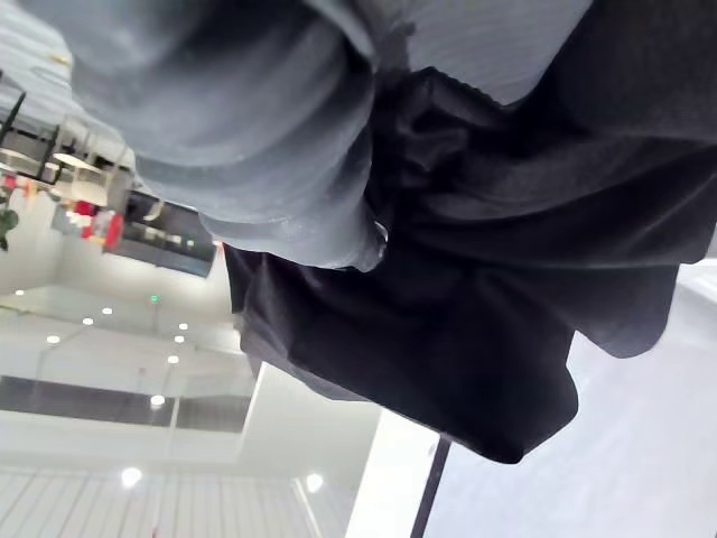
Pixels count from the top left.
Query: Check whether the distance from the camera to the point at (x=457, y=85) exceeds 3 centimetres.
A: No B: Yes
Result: B
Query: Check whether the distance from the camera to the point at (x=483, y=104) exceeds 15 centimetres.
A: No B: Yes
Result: A
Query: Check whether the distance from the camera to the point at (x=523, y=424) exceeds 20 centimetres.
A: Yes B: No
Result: B
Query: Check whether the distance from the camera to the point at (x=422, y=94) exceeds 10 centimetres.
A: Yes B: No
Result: B
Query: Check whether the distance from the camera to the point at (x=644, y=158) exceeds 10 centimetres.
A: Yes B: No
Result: B
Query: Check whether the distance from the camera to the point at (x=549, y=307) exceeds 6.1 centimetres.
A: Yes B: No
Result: A
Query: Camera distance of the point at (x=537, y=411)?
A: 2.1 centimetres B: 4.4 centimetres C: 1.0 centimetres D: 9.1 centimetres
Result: D
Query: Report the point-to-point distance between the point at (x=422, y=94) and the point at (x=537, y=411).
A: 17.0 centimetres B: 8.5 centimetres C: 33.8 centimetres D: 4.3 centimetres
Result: B
